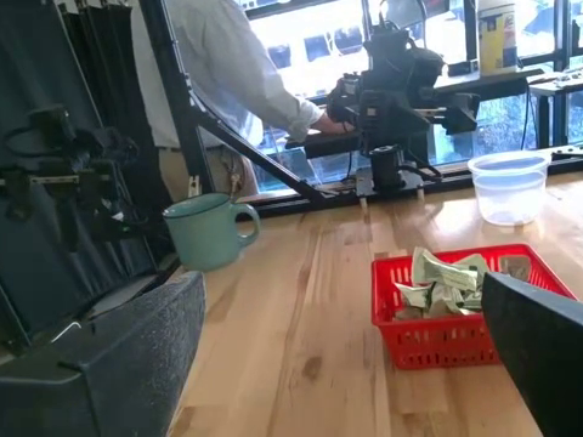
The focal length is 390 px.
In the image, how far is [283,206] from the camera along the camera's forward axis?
0.764m

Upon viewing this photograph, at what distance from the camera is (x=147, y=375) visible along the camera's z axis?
0.078 m

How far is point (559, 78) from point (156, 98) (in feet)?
8.367

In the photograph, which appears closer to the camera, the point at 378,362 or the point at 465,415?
the point at 465,415

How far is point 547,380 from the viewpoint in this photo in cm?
8.0

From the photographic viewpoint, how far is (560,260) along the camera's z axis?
429 millimetres

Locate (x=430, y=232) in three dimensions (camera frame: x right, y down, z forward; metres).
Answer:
(0.202, 0.020, 0.565)

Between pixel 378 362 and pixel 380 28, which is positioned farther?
pixel 380 28

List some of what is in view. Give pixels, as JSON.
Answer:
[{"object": "person", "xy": [235, 73]}]

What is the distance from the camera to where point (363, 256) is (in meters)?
0.537

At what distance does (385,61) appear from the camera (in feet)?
1.905

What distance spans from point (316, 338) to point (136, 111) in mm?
514

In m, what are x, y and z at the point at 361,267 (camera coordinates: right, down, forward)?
(0.091, 0.063, 0.508)

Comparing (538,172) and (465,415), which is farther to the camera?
(538,172)

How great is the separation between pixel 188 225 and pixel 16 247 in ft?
0.801

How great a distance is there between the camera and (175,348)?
0.090 m

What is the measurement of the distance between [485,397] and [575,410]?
0.249m

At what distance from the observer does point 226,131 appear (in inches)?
28.57
